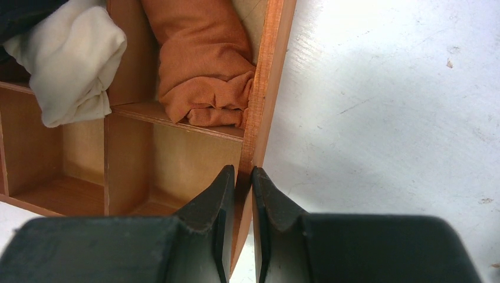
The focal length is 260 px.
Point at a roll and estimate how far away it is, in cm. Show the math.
Pixel: (70, 65)
Edges: (30, 87), (125, 38)
Span in the image = √((125 − 30)² + (87 − 38)²) = 107 px
Physical span ≈ 5.5 cm
Distance from the camera = focal length × physical span / span in the image = 260 × 5.5 / 107 = 13.4 cm
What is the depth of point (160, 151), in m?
0.195
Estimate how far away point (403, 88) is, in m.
0.150
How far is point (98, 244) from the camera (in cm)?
3.1
